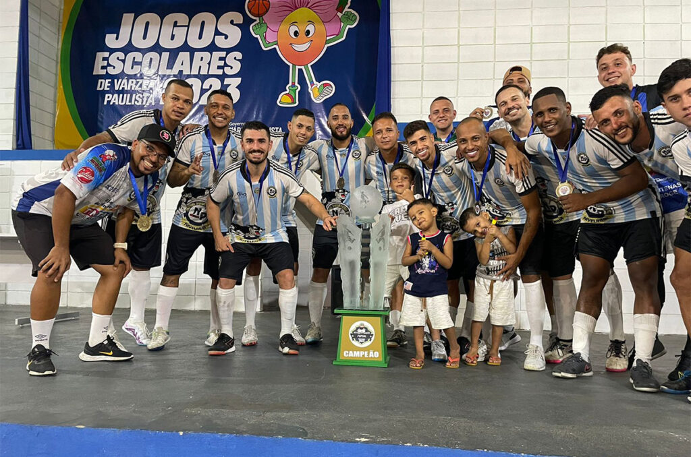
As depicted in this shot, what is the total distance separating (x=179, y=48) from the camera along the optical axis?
263 inches

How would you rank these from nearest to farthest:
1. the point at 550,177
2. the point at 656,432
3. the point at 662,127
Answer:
1. the point at 656,432
2. the point at 662,127
3. the point at 550,177

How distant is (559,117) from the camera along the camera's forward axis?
2.72 meters

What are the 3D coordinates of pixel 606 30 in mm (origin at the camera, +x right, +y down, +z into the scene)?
(3142, -2380, 6062)

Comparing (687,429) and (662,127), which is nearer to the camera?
(687,429)

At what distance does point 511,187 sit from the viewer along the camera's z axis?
3.05 m

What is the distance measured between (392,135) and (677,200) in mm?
1751

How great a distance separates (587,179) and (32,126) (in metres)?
6.82

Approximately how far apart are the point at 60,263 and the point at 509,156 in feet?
8.12

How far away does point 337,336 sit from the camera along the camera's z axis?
4.13 metres

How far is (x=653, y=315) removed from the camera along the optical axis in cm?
261

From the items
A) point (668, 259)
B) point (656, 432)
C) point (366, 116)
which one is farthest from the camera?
point (366, 116)

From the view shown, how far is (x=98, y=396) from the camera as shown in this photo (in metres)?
2.17

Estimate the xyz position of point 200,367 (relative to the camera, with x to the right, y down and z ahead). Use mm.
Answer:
(-812, 775, 2818)

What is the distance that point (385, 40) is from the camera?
6203 millimetres

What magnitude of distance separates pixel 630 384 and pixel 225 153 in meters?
2.84

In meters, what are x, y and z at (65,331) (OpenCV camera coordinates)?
(-2.28, 0.84, 4.10)

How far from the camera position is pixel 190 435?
1.68 m

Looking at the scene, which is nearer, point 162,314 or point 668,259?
point 162,314

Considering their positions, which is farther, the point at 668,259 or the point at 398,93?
the point at 398,93

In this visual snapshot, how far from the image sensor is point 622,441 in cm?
171

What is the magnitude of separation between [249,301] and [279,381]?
1.12 meters

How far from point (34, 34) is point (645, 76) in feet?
25.5
